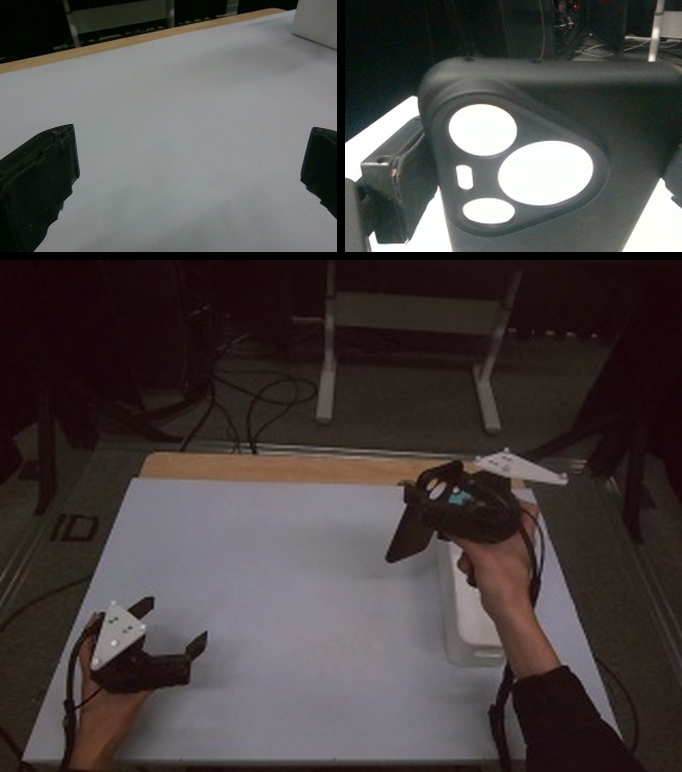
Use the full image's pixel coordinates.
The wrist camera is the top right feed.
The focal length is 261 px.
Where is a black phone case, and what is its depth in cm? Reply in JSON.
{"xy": [555, 159], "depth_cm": 7.8}
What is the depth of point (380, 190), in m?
0.066
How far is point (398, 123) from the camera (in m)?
0.544
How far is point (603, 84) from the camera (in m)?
0.069
